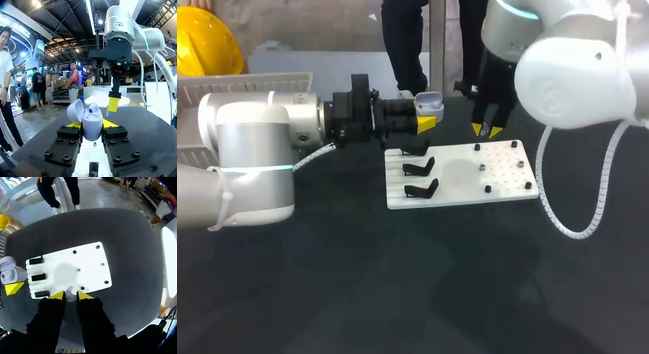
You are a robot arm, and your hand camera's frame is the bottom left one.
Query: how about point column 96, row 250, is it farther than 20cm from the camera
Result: Yes.
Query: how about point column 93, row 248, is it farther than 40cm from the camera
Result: No.
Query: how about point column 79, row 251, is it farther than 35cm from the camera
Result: No.
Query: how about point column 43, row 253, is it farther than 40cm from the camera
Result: No.
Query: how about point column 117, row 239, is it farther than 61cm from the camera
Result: No.
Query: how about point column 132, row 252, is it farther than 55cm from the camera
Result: No.
